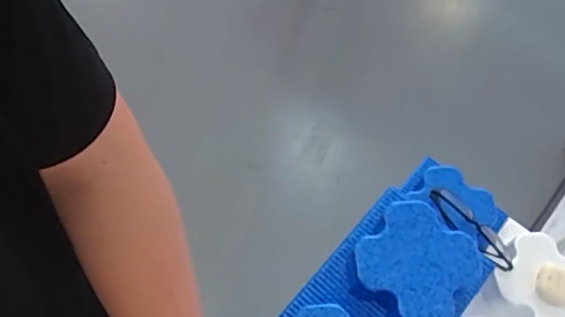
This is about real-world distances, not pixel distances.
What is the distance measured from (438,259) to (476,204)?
0.731 ft

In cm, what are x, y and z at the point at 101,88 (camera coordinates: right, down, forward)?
(-12.3, -4.7, 36.2)

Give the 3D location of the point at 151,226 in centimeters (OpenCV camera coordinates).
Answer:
(-9.5, 5.0, 38.8)

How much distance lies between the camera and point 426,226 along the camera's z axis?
58.5cm

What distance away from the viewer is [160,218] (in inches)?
15.42

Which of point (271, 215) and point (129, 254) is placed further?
point (271, 215)

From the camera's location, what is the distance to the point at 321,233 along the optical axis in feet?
5.874

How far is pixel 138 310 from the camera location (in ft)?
1.347

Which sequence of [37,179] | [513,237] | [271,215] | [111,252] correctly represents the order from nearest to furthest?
[37,179], [111,252], [513,237], [271,215]

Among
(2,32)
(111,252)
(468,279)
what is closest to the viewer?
(2,32)

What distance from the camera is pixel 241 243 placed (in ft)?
6.515

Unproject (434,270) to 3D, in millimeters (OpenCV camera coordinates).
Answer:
(161, 119, 564)

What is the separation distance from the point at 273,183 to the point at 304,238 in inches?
8.72

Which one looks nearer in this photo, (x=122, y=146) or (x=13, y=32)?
(x=13, y=32)

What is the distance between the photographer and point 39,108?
12.40 inches

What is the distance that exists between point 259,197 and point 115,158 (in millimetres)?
1588

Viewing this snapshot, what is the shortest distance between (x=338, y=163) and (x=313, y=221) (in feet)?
0.747

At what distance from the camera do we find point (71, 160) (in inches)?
13.76

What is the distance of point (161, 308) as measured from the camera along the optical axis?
0.412m

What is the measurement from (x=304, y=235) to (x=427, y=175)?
108.2 cm

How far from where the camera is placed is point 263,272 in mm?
1920

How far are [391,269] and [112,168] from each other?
1.066 ft

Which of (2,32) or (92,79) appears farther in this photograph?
(92,79)
